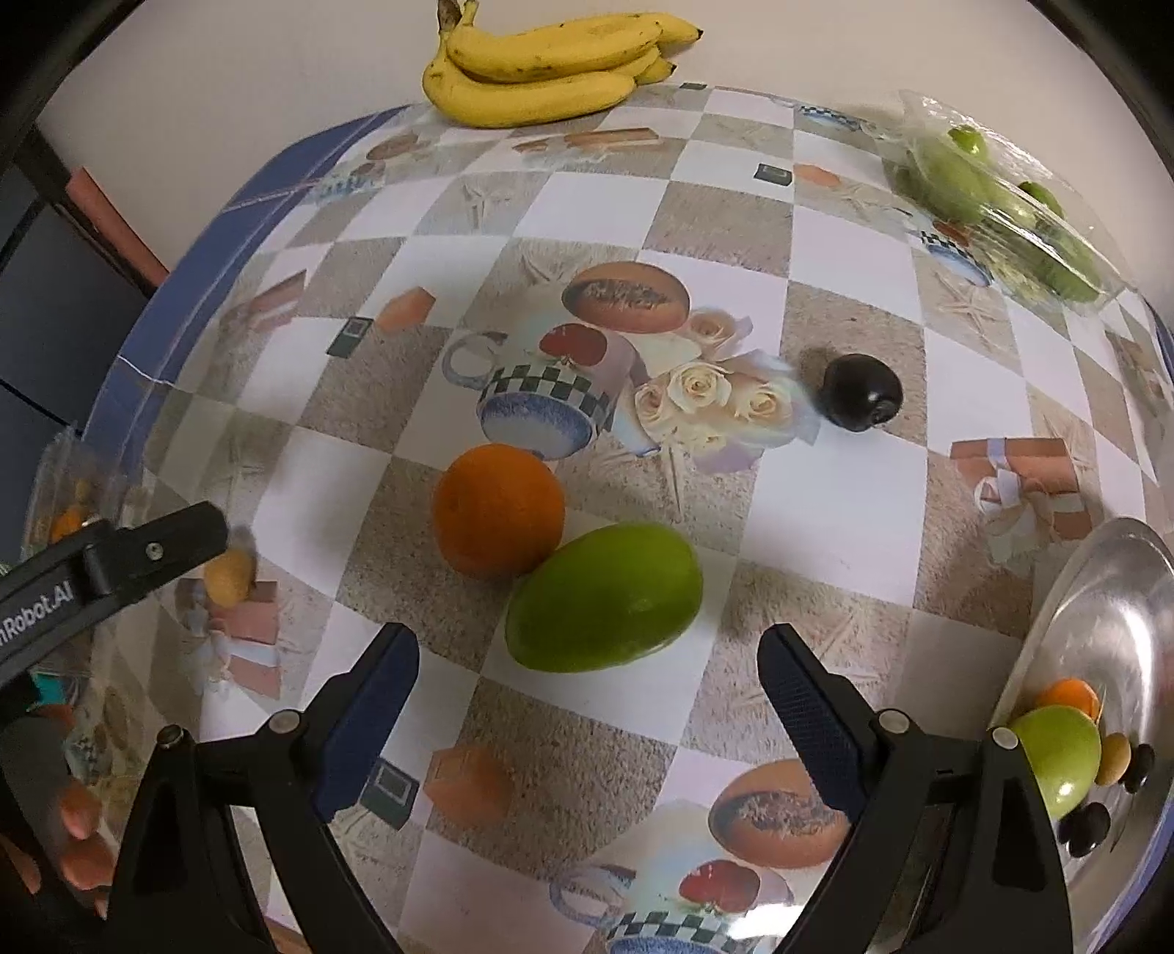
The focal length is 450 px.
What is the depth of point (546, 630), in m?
0.111
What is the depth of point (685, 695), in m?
0.125
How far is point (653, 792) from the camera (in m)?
0.116
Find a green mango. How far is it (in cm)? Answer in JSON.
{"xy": [602, 607], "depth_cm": 10.7}
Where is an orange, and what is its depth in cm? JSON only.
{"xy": [499, 509], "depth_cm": 11.7}
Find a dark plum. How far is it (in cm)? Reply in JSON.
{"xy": [861, 400], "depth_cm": 12.5}
